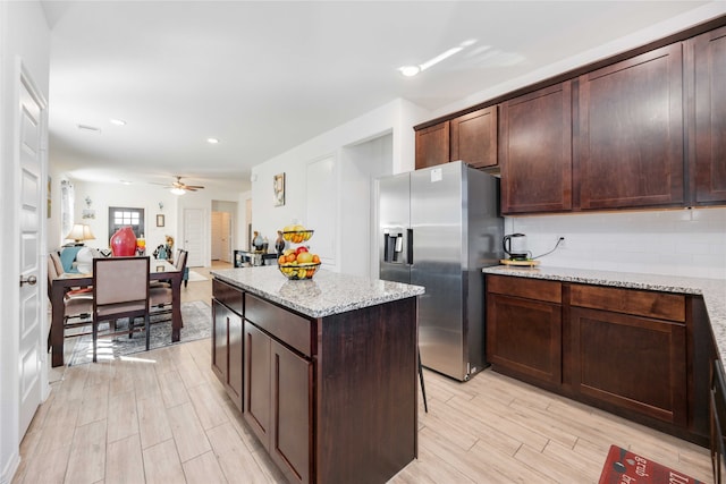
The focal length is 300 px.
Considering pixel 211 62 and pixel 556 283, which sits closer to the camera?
pixel 556 283

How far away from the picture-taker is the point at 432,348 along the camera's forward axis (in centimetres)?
262

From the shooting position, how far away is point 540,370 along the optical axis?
2.26m

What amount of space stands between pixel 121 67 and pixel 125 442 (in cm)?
295

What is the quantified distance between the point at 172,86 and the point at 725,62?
165 inches

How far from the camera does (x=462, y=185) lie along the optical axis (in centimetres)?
238

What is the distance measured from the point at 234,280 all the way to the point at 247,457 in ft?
3.10

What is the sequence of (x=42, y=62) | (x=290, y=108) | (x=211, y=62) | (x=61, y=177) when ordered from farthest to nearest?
(x=61, y=177)
(x=290, y=108)
(x=211, y=62)
(x=42, y=62)

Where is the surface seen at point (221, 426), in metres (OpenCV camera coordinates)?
(-0.87, 1.13, 1.86)

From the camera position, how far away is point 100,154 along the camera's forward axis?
5496 millimetres

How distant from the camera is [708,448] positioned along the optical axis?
1674 millimetres

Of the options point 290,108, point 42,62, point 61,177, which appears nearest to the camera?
point 42,62

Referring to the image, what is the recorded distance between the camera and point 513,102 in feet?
8.43

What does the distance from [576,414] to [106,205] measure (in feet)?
36.6

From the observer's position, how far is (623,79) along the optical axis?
2049 millimetres

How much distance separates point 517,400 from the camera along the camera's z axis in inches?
85.6

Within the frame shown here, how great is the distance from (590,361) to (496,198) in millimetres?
1423

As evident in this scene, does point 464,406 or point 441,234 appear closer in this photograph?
point 464,406

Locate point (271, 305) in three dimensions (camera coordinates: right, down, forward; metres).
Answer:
(-0.43, 0.30, 1.43)

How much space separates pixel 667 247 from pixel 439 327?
169cm

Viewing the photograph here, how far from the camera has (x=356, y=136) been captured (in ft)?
12.6

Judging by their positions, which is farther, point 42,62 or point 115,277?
point 115,277

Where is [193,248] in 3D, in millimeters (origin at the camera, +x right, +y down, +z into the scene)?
(-5397, 217, 9641)
